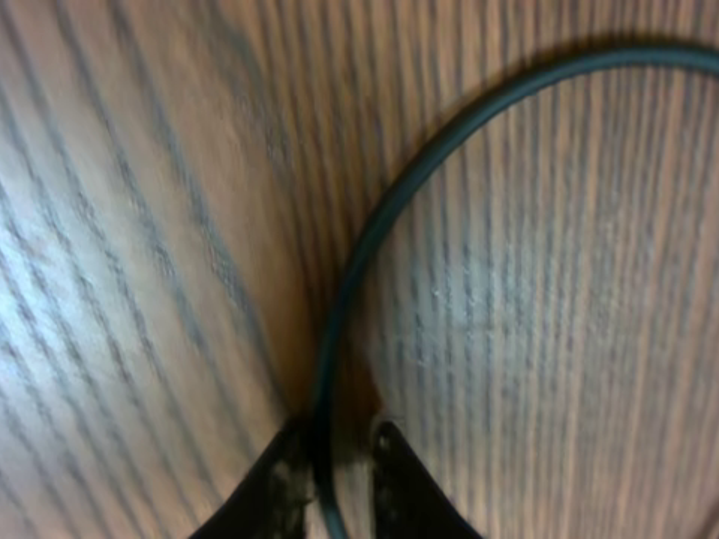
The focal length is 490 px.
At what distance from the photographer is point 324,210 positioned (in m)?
0.080

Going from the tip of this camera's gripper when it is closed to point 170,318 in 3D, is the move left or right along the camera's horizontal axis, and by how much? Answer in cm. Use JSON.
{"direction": "left", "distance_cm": 2.9}

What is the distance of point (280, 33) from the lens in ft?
0.230

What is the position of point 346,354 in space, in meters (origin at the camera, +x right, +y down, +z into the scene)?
(-0.002, 0.016, 0.089)

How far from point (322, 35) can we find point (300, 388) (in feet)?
0.197

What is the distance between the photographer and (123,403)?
8.7 cm

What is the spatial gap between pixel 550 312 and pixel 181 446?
2.93 inches

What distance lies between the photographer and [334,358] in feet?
0.293

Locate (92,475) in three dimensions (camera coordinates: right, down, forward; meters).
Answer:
(-0.051, 0.040, 0.091)

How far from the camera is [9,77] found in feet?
0.220

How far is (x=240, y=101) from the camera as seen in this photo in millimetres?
72

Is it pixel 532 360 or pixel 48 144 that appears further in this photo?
pixel 532 360

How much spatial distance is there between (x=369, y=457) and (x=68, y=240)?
6.8cm

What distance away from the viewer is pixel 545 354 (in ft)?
0.315

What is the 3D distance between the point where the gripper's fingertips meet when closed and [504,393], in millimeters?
34

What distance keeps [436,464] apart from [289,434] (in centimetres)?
3.6

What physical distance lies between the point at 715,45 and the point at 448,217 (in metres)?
0.050

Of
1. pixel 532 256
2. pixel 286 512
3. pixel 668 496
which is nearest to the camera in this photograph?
pixel 286 512

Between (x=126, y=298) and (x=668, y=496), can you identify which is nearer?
(x=126, y=298)

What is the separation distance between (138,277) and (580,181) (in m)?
0.076

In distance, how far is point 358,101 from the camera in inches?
2.94

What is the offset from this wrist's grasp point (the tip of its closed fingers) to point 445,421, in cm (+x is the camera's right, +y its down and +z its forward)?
(2.1, -0.3, 0.3)

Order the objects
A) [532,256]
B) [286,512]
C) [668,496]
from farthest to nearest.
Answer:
[668,496] > [532,256] > [286,512]

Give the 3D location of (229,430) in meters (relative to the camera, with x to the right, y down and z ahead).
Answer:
(-0.025, 0.031, 0.092)

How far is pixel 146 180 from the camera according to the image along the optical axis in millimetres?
74

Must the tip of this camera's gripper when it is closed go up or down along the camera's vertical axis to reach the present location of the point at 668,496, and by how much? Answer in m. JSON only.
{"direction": "down", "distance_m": 0.019}
